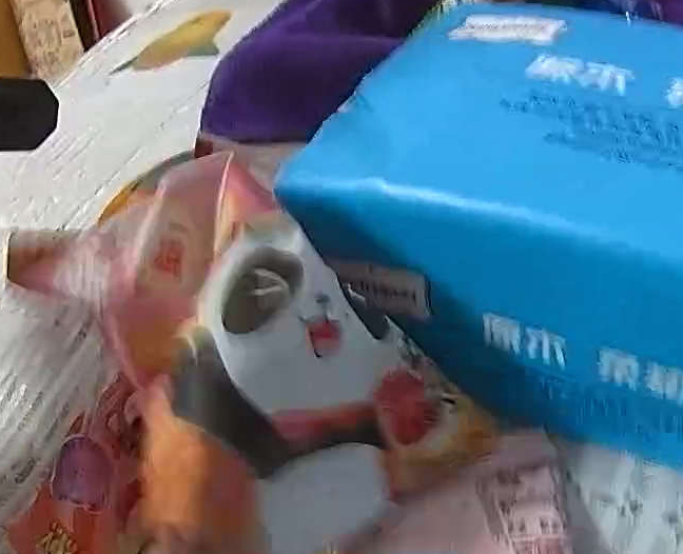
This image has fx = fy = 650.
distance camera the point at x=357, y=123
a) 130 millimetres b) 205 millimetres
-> a
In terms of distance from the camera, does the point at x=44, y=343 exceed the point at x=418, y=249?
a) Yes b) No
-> a
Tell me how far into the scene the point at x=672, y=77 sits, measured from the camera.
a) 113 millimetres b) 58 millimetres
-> a
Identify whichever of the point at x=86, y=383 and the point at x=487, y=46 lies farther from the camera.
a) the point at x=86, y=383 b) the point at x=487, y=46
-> a
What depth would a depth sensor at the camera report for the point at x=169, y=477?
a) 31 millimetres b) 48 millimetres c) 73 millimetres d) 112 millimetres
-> d
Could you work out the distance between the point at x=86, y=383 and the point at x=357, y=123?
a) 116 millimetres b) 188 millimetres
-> a
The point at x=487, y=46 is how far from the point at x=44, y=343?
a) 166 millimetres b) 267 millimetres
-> a
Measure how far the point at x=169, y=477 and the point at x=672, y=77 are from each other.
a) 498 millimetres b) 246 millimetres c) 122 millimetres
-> c
